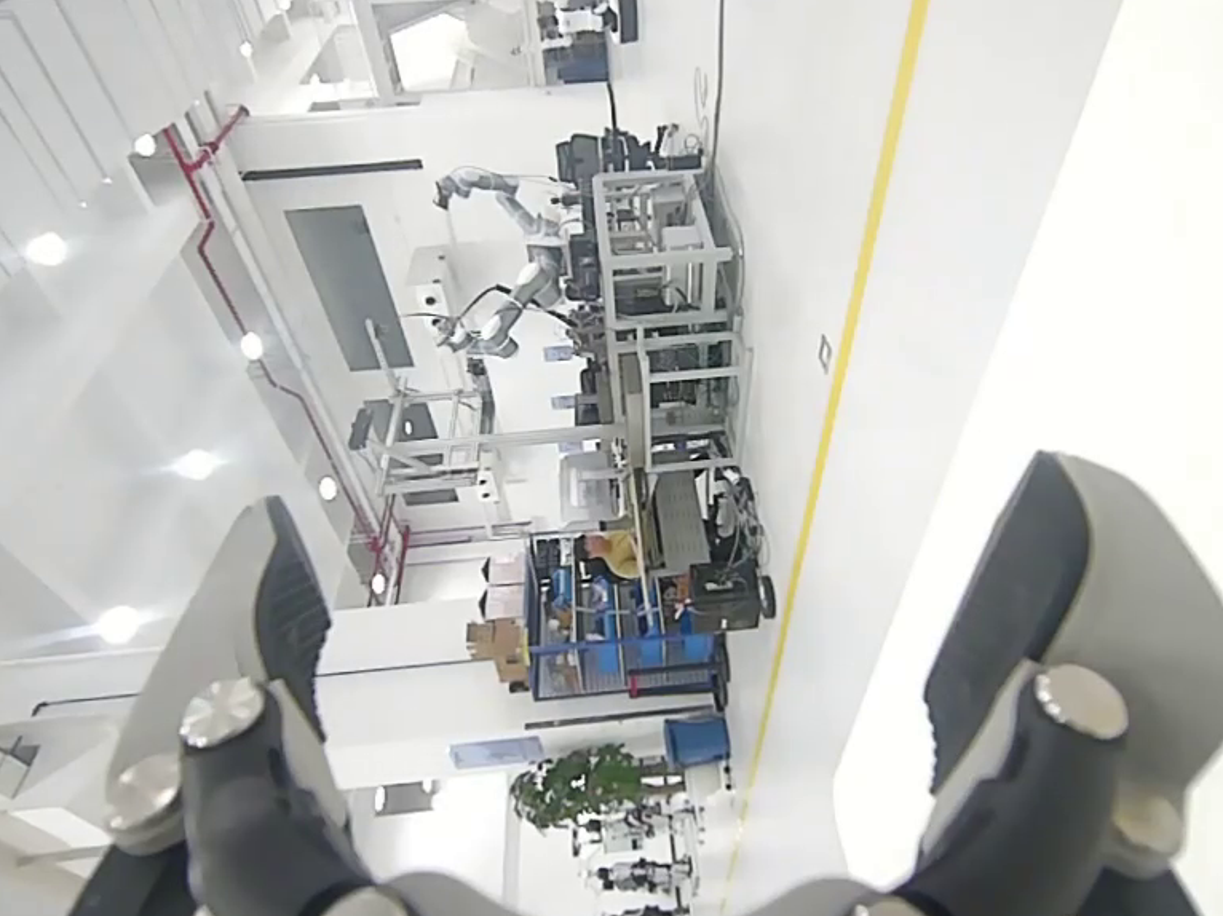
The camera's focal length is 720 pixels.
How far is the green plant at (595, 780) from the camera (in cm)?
578.5
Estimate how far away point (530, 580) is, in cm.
550.6
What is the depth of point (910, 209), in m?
2.038
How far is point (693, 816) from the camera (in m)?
6.009
